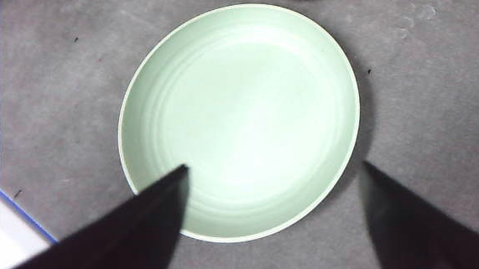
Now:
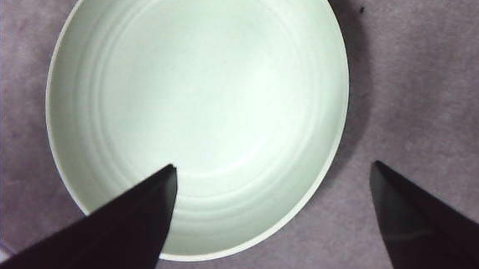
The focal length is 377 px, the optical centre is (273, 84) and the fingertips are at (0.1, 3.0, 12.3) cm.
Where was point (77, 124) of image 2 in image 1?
[140, 134]
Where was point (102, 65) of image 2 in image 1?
[166, 92]
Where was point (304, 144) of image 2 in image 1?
[320, 163]
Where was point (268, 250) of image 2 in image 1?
[283, 247]
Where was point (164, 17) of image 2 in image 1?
[221, 62]
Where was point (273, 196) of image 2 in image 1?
[292, 201]
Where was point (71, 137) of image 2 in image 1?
[135, 142]
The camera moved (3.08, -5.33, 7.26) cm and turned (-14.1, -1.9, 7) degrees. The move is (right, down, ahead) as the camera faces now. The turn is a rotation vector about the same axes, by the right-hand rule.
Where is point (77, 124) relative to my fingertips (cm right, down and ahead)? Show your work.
In image 1: (140, 134)
Lens distortion: small
Without the rotation = (140, 134) rotated by (14.1, 1.9, -7) degrees = (156, 56)
Shift in x = 156 − 77 = 79 px
Pixels from centre = 156 − 273 = -117 px
Depth = (focal length × move right − pixels from centre × move ahead) / shift = (377 × 3.08 − (-117) × 7.26) / 79 = (1161.16 − (-849.42)) / 79 = 2010.58 / 79 = 25.5 cm
Right of the camera = (x − centre x) × depth / focal length = (77 − 273) × 25.5 / 377 = -13.3 cm
Down from the camera = (y − centre y) × depth / focal length = (124 − 84) × 25.5 / 377 = 2.7 cm
Offset = (right, down, depth) − fingertips = (-13.3, 2.7, 25.5) − (0.1, 3.0, 12.3) = (-13.4, -0.3, 13.2) cm
If I closed now, would that point be between the fingertips? no
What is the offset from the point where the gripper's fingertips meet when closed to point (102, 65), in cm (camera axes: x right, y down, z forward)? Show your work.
In image 1: (166, 92)
Lens distortion: small
Without the rotation = (166, 92) rotated by (14.1, 1.9, -7) degrees = (173, 11)
Shift in x = 173 − 102 = 71 px
Pixels from centre = 173 − 273 = -100 px
Depth = (focal length × move right − pixels from centre × move ahead) / shift = (377 × 3.08 − (-100) × 7.26) / 71 = (1161.16 − (-726)) / 71 = 1887.16 / 71 = 26.6 cm
Right of the camera = (x − centre x) × depth / focal length = (102 − 273) × 26.6 / 377 = -12.1 cm
Down from the camera = (y − centre y) × depth / focal length = (65 − 84) × 26.6 / 377 = -1.3 cm
Offset = (right, down, depth) − fingertips = (-12.1, -1.3, 26.6) − (0.1, 3.0, 12.3) = (-12.2, -4.3, 14.3) cm
If I closed now, would that point be between the fingertips? no
